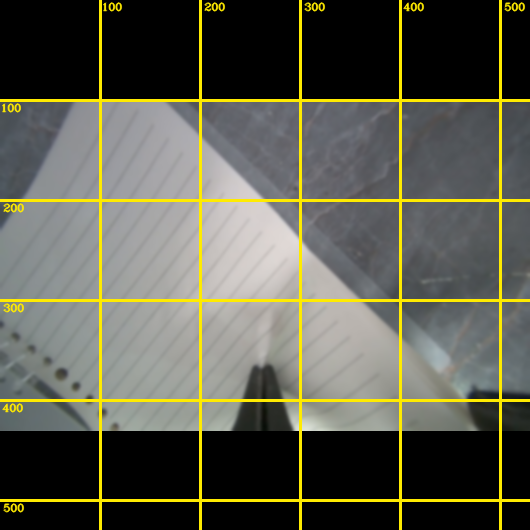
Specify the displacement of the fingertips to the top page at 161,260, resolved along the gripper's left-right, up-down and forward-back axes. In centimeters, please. Left: 5.2 centimeters, up: 4.8 centimeters, forward: 2.3 centimeters.
